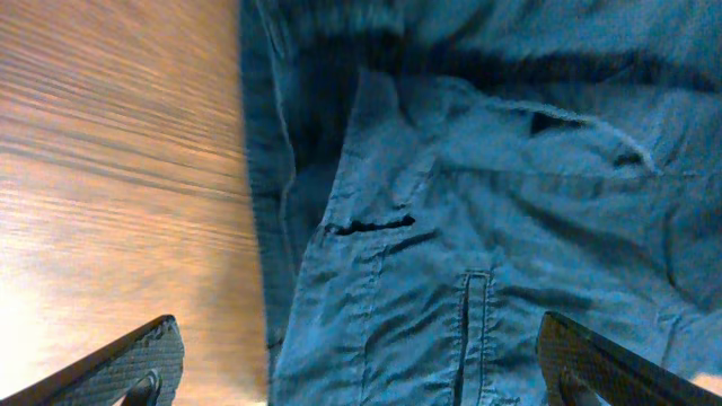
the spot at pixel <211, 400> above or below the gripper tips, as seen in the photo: Below
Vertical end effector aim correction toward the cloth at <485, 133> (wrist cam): Up
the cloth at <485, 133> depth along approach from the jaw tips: 4.0 inches
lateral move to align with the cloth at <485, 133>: Right: 2.3 inches
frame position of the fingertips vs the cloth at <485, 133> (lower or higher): Lower
